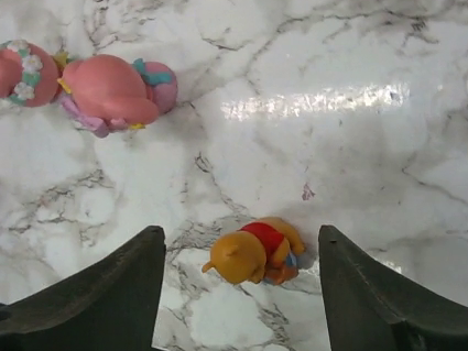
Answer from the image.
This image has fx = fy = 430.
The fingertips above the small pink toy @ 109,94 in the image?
no
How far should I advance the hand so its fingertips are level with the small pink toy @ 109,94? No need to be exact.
10 centimetres
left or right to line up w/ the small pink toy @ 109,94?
left
